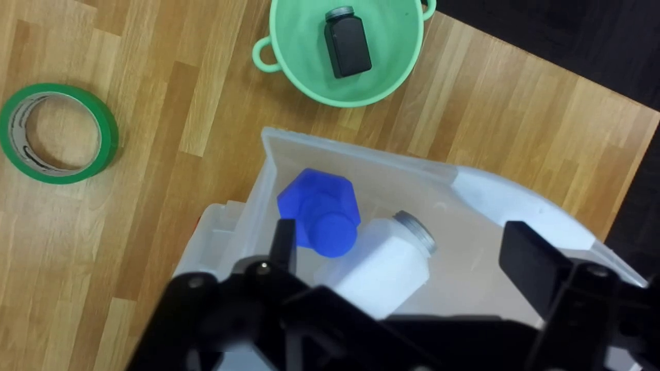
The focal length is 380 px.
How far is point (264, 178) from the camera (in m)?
0.155
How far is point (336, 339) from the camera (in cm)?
8.1
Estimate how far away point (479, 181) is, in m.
0.170
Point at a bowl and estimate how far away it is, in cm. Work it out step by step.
Pixel: (394, 51)
Opposite edges: (251, 54), (419, 54)
Apparent span = 419 - 251 = 168 px
Physical span ~ 17.2 cm
Distance from the camera = focal length * physical span / apparent span = 380 * 17.2 / 168 = 38.9 cm
